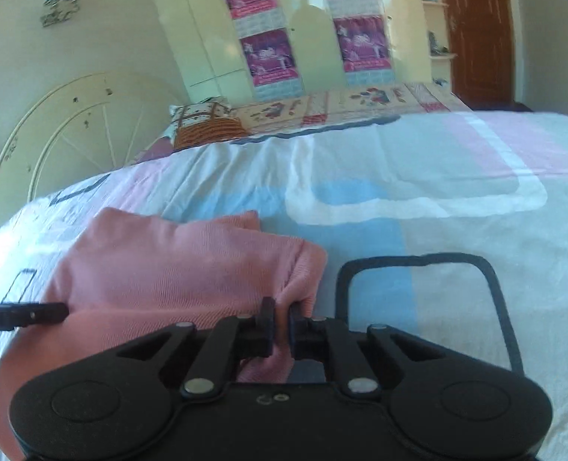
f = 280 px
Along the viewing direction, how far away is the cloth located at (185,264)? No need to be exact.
The distance between the lens and the cloth located at (185,264) is 0.17 metres.
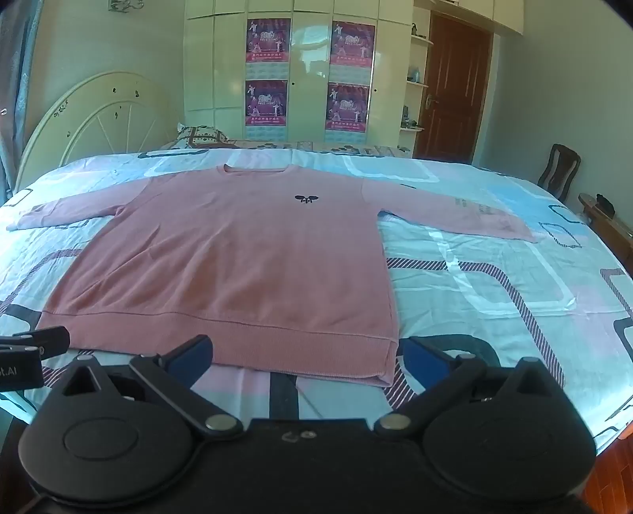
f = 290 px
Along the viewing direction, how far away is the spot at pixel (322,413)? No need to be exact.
The distance between the lens and the spot at pixel (322,413) is 0.23 metres.
